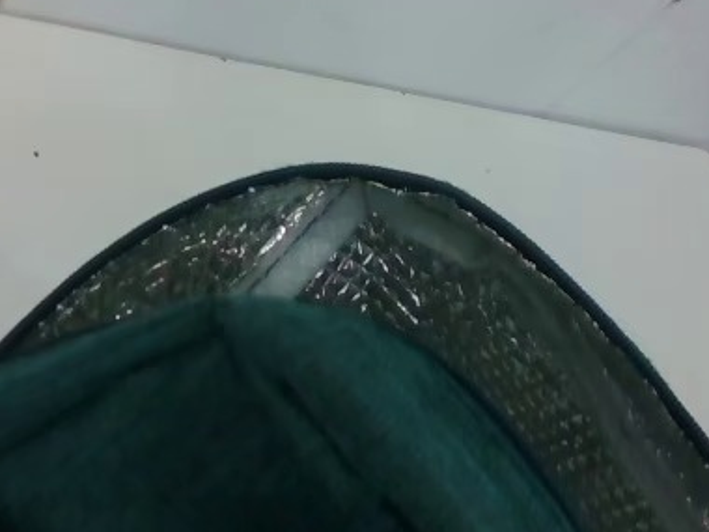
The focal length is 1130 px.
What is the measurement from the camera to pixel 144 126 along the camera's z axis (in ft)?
1.579

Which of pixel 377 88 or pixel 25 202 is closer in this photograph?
pixel 25 202

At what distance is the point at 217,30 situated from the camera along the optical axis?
1.721 feet

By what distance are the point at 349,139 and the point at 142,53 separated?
4.90 inches

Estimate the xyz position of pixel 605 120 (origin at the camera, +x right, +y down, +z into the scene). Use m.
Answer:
(0.166, -0.096, 0.785)

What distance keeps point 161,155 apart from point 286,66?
0.389ft

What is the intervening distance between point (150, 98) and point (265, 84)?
82 millimetres

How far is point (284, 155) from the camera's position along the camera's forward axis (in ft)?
1.770

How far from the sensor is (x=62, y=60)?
0.468m

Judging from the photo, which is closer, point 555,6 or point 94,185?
point 94,185

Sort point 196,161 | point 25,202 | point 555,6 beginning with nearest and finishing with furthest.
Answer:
1. point 25,202
2. point 196,161
3. point 555,6

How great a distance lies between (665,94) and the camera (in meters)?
0.778

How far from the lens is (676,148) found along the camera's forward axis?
87.7 cm

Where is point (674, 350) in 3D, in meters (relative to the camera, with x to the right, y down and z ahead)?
(0.191, 0.051, 0.700)

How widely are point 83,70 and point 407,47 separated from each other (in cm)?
19.2

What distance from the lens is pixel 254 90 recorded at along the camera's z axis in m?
0.551

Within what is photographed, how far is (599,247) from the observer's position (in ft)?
2.333

